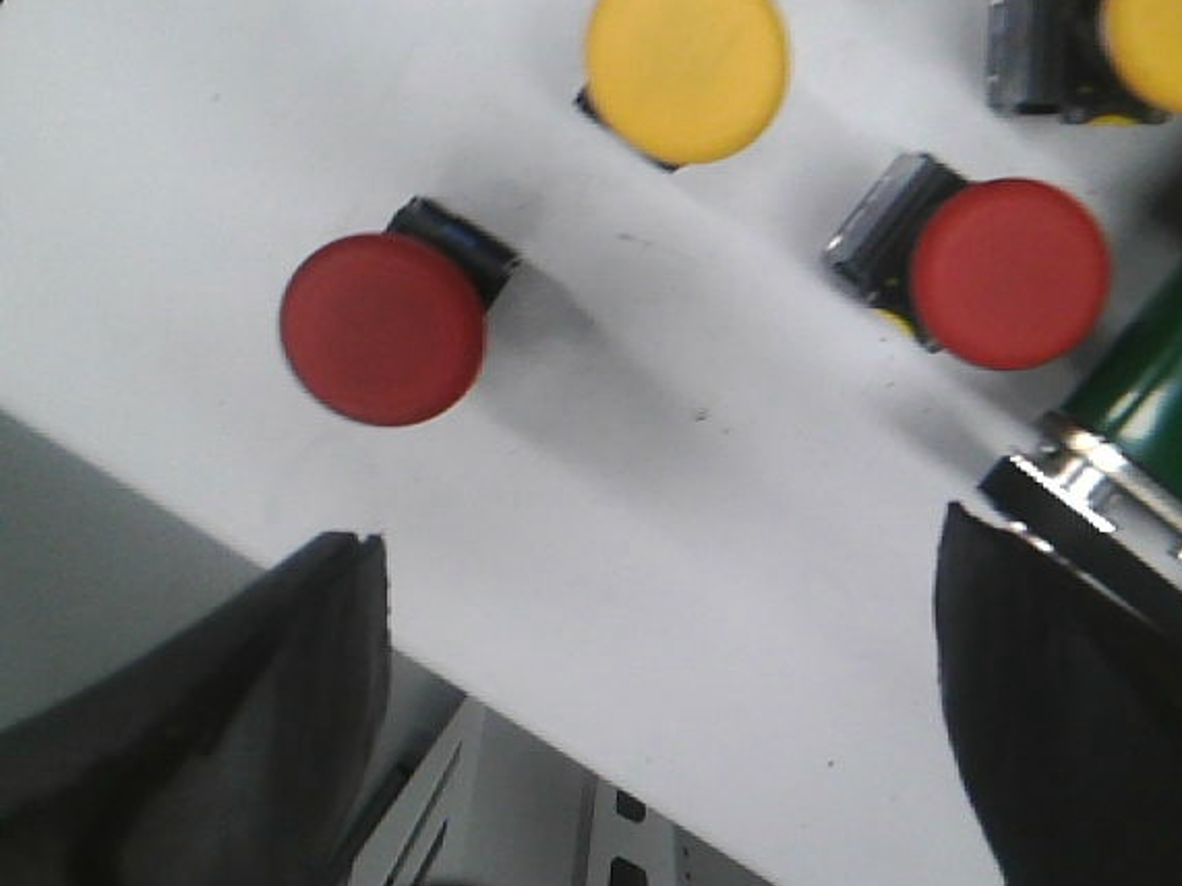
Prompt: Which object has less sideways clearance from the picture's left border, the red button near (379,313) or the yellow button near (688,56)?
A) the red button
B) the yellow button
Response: A

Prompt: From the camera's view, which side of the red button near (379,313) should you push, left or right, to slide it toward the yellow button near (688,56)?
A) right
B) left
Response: B

